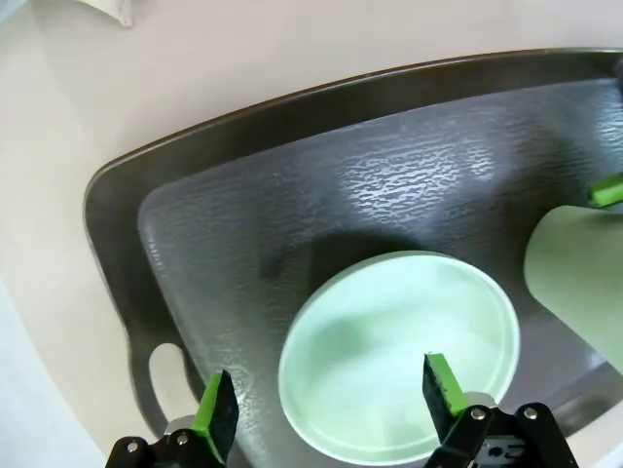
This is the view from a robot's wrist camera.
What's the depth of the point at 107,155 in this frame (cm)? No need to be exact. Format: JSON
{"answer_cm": 18}
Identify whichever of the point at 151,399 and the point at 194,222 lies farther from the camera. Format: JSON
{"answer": "point at 151,399"}
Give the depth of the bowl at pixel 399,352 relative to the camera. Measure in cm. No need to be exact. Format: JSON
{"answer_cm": 19}
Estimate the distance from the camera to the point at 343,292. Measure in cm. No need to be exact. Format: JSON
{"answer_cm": 18}
